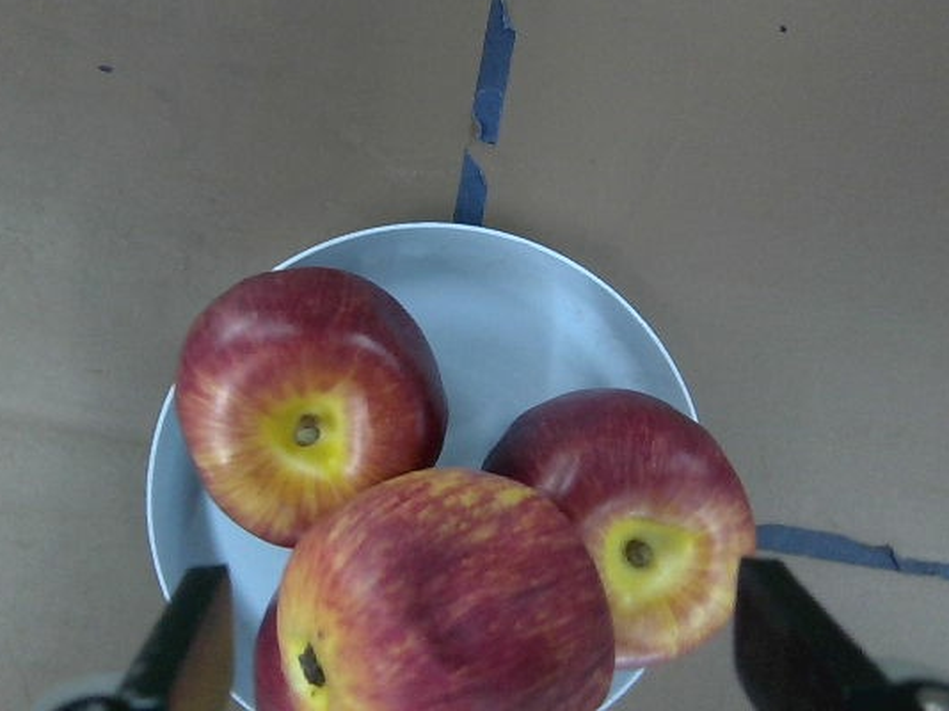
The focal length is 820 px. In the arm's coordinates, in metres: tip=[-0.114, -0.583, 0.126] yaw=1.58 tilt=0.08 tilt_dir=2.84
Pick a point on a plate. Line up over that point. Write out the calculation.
Plate: at (523, 327)
Spot straight below the gripper: (476, 569)
Offset right in the picture ≈ 0.026 m
Offset up in the picture ≈ 0.042 m
Picture right, in the arm's axes = (cos(yaw), sin(yaw)) = (cos(1.58), sin(1.58)) = (-0.009, 1.000)
Picture up, in the arm's axes = (-sin(yaw), cos(yaw)) = (-1.000, -0.009)
Move = offset right × picture right + offset up × picture up = 0.026 × (-0.009, 1.000) + 0.042 × (-1.000, -0.009) = (-0.042, 0.026) m
Target = tip + move = (-0.114, -0.583) + (-0.042, 0.026) = (-0.156, -0.557) m
Length of the move = √((-0.042)² + 0.026²) = 0.049 m
Lined up before moving (within 0.02 m)? 0.049 ≥ 0.02, so no
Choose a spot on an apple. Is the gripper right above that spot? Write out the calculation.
Apple: at (310, 381)
Spot straight below the gripper: (476, 569)
Offset right in the picture ≈ -0.038 m
Offset up in the picture ≈ 0.034 m
Picture right, in the arm's axes = (cos(yaw), sin(yaw)) = (cos(1.58), sin(1.58)) = (-0.009, 1.000)
Picture up, in the arm's axes = (-sin(yaw), cos(yaw)) = (-1.000, -0.009)
Move = offset right × picture right + offset up × picture up = -0.038 × (-0.009, 1.000) + 0.034 × (-1.000, -0.009) = (-0.034, -0.038) m
Target = tip + move = (-0.114, -0.583) + (-0.034, -0.038) = (-0.148, -0.621) m
Length of the move = √((-0.034)² + (-0.038)²) = 0.051 m
Lined up (within 0.02 m)? 0.051 ≥ 0.02, so no
